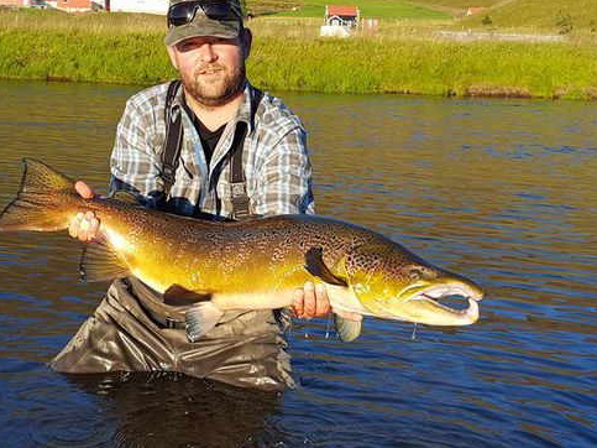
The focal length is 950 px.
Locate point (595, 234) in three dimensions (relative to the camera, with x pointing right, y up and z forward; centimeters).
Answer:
(312, -11, 1014)

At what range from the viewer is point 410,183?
12.8 m

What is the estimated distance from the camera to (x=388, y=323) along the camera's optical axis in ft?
22.2

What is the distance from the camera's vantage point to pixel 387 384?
5523mm

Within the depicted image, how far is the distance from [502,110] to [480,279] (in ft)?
53.5

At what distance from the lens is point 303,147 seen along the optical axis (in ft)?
15.4

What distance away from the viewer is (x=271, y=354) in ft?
16.0

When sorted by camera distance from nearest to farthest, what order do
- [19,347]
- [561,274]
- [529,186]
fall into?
1. [19,347]
2. [561,274]
3. [529,186]

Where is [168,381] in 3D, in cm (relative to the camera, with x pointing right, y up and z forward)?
(-69, -84, 503)

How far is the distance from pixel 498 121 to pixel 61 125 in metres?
9.68

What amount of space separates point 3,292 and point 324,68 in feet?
70.5

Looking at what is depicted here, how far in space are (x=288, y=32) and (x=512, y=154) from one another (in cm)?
1577

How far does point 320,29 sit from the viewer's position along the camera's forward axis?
36519mm

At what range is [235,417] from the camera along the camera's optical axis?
15.6 ft

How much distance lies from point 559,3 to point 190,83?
257ft

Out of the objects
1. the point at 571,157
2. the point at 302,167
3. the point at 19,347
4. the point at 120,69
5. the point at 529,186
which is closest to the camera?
the point at 302,167

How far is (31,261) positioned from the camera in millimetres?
7787

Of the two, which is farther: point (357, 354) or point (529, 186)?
point (529, 186)

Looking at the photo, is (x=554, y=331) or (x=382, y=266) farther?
(x=554, y=331)

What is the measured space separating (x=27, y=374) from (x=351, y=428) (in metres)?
1.82

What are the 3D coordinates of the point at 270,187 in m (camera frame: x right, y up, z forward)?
(-0.14, 0.18, 4.56)

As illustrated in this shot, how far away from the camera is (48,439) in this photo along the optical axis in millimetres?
4432

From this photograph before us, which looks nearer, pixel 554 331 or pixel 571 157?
pixel 554 331
